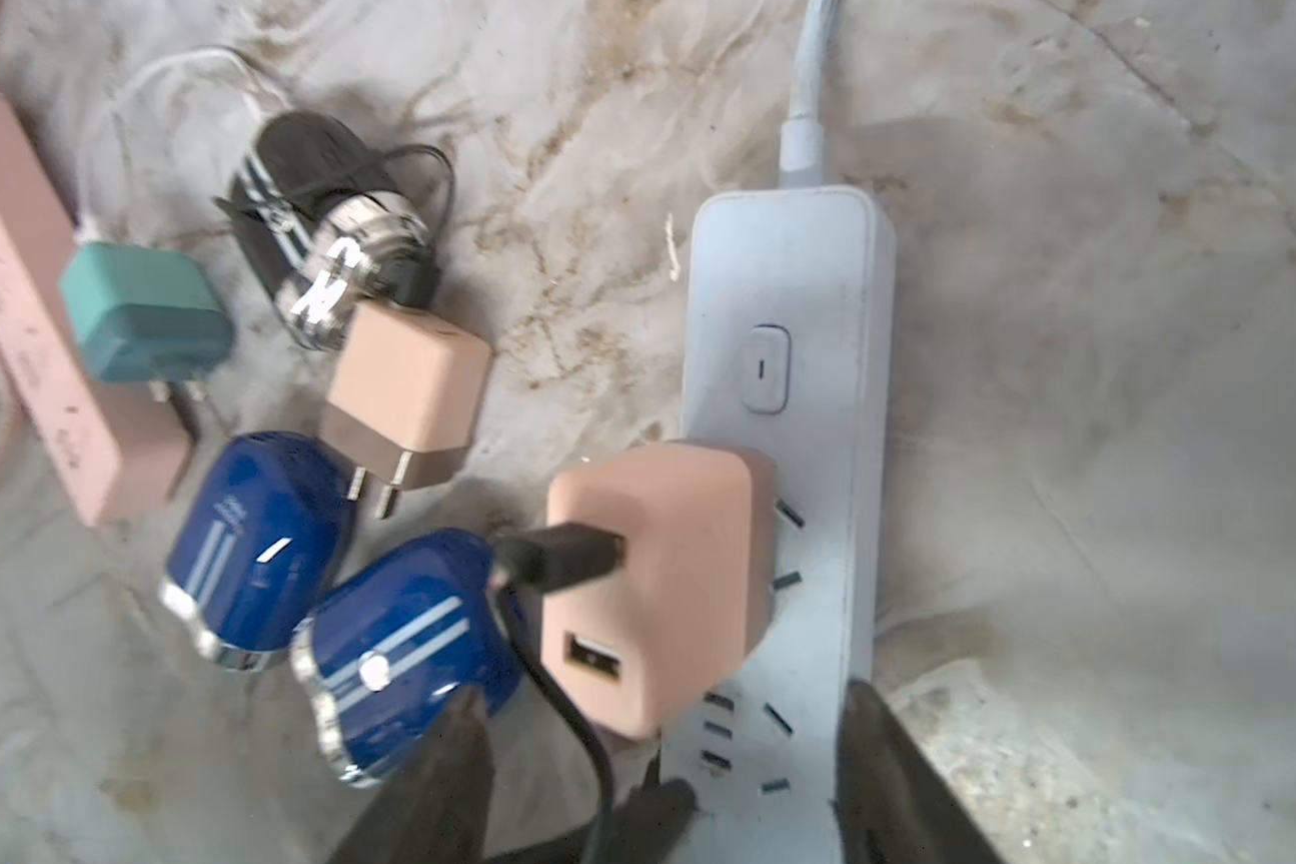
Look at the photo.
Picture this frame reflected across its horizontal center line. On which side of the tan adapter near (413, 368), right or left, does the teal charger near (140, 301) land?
left
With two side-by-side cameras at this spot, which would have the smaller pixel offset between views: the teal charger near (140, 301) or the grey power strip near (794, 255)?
the teal charger
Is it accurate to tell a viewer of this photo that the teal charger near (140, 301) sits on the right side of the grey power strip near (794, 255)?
no
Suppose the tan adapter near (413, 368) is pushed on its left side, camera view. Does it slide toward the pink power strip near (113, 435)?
no
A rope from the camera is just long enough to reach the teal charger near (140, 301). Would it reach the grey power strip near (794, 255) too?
yes
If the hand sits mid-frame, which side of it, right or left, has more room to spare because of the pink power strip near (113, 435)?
right
